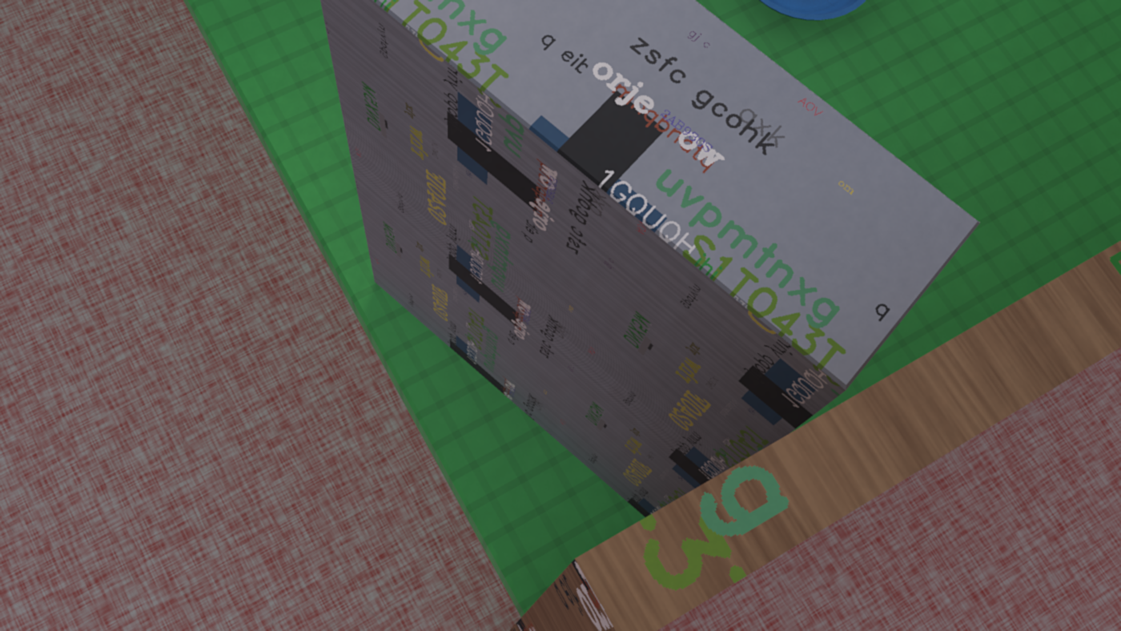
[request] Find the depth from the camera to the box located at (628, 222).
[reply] 29.1 centimeters.
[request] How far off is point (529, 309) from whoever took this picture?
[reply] 40.7 centimeters.
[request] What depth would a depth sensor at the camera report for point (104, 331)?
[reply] 136.2 centimeters.
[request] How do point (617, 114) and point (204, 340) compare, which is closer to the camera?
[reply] Point (617, 114).
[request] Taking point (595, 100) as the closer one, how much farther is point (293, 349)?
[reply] 108.1 centimeters.
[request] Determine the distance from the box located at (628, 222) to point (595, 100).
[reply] 3.3 centimeters.
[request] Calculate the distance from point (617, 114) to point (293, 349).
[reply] 113.6 centimeters.
